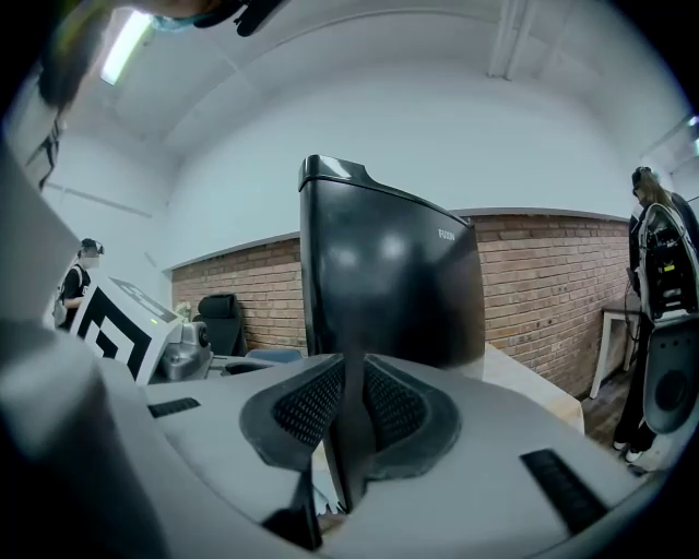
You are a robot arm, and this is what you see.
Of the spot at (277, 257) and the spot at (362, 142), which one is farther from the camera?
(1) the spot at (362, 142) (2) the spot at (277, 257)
(2) the spot at (277, 257)

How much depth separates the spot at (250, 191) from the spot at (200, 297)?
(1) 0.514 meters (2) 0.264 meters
(2) 0.264 meters

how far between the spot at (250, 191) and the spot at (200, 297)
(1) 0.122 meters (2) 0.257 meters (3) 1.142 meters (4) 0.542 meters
(3) 1.142 meters

